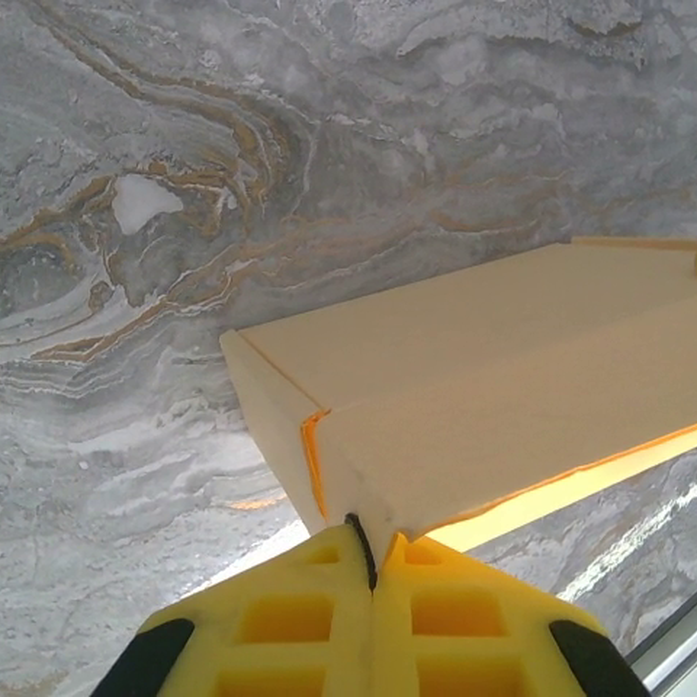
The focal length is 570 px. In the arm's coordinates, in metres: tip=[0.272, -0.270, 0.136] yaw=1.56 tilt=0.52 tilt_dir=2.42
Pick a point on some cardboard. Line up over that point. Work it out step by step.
Cardboard: at (479, 398)
Going straight down, the gripper lands at: (328, 513)
Gap right in the picture ≈ 0.025 m
Gap up in the picture ≈ 0.024 m
Picture right, in the arm's axes = (cos(yaw), sin(yaw)) = (cos(1.56), sin(1.56)) = (0.011, 1.000)
Picture up, in the arm's axes = (-sin(yaw), cos(yaw)) = (-1.000, 0.011)
Move = gap right × picture right + gap up × picture up = 0.025 × (0.011, 1.000) + 0.024 × (-1.000, 0.011) = (-0.024, 0.025) m
Goal = tip + move = (0.272, -0.270) + (-0.024, 0.025) = (0.248, -0.245) m
Length of the move = √((-0.024)² + 0.025²) = 0.035 m
Already lined up (within 0.02 m)? 0.035 ≥ 0.02, so no
